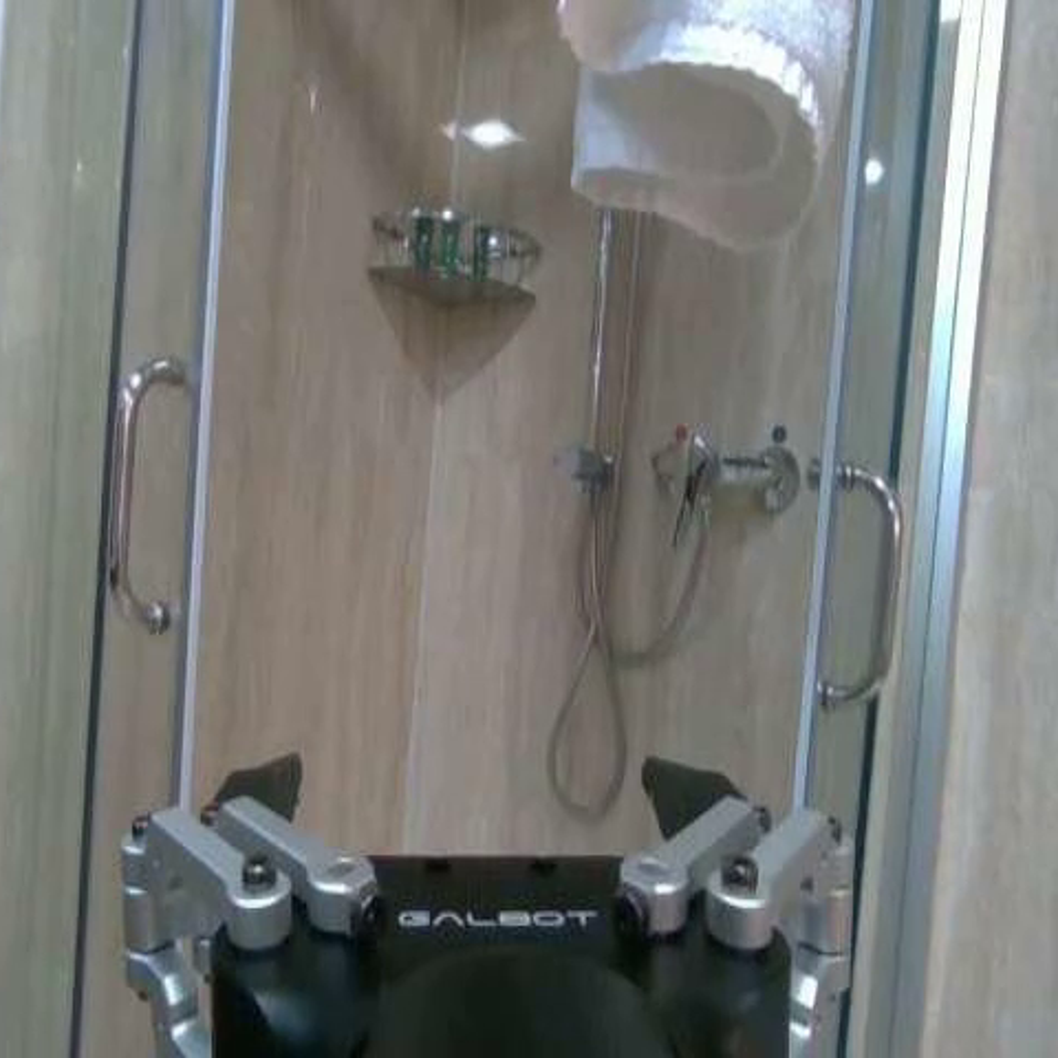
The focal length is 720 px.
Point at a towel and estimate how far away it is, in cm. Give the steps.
Pixel: (706, 98)
Endpoints: (576, 124), (836, 124)
Size in pixels = 836 - 576 = 260 px
Real size: about 13.0 cm
Depth = focal length * real size / size in pixels = 720 * 13.0 / 260 = 36.0 cm
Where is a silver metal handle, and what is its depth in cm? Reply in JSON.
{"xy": [162, 373], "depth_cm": 46.2}
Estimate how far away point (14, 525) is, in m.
0.816
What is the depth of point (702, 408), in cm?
106.3
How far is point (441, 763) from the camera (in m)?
1.340
